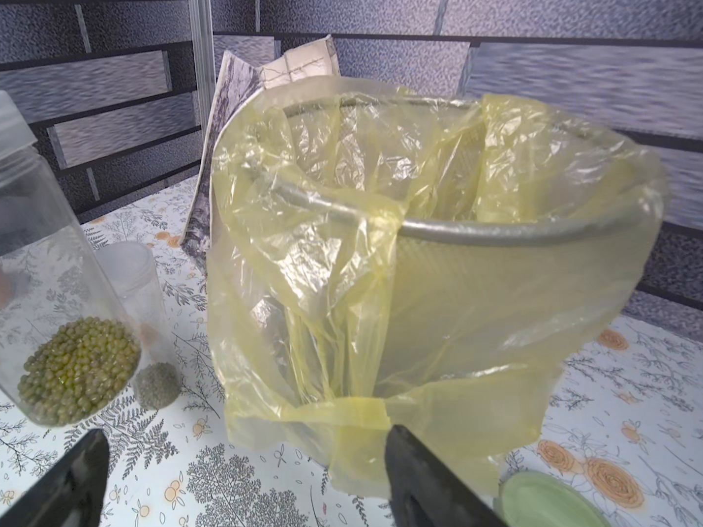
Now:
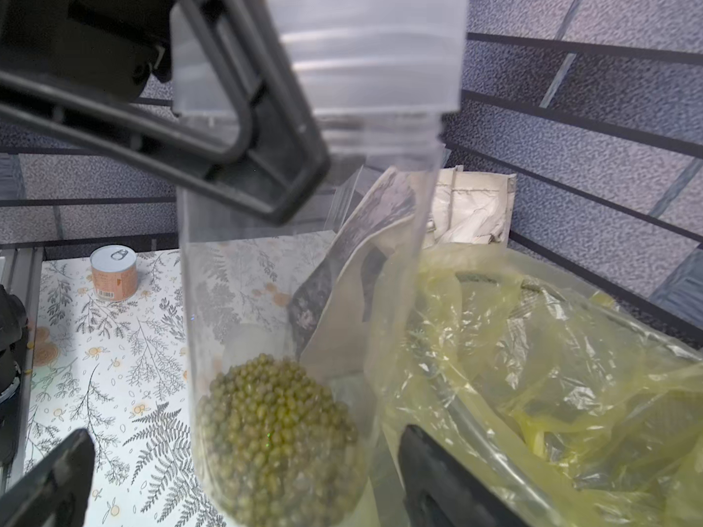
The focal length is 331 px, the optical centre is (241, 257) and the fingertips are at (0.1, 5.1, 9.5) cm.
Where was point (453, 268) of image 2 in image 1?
[281, 107]
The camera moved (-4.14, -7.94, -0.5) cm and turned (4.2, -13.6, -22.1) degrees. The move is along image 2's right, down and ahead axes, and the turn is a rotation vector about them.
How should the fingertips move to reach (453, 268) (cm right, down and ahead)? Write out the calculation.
In image 1: (281, 107)
Lens distortion: small, but non-square pixels can throw off triangulation
Depth by eye ≈ 28.7 cm
Right of the camera = (x − centre x) × depth / focal length = (453 − 241) × 28.7 / 331 = 18.4 cm
Down from the camera = (y − centre y) × depth / focal length = (268 − 257) × 28.7 / 331 = 1.0 cm
Offset = (right, down, depth) − fingertips = (18.4, 1.0, 28.7) − (0.1, 5.1, 9.5) = (18.3, -4.1, 19.2) cm
Between the fingers? no
